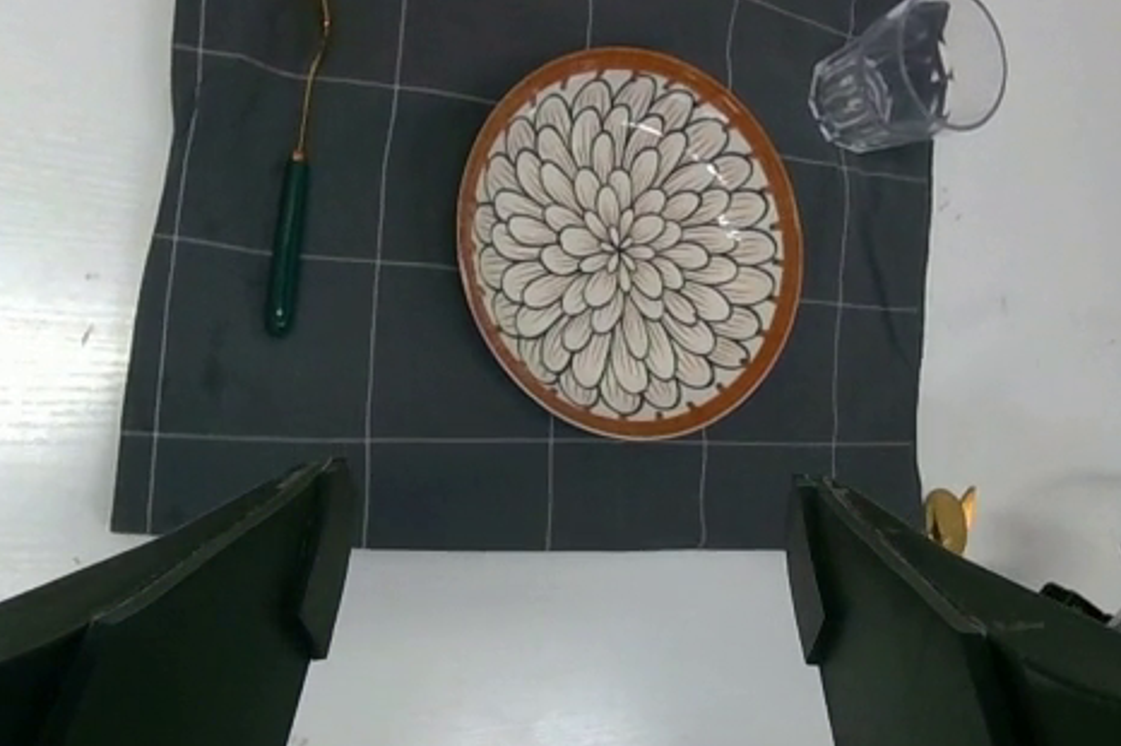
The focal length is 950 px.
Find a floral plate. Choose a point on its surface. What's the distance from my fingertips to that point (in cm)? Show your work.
Where the fingertips would meet: pixel (563, 492), depth: about 14.9 cm
Floral plate: pixel (631, 251), depth: about 52.8 cm
Ahead = object depth - fingertip depth = 52.8 - 14.9 = 37.9 cm
Right of the fingertips: about 2.3 cm
Down from the fingertips: about -9.2 cm
Distance = sqrt(ahead^2 + right^2 + down^2) = sqrt(37.9^2 + 2.3^2 + (-9.2)^2) = 39.1 cm
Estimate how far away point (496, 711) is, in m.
0.497
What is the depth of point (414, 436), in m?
0.476
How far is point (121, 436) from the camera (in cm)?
41.5
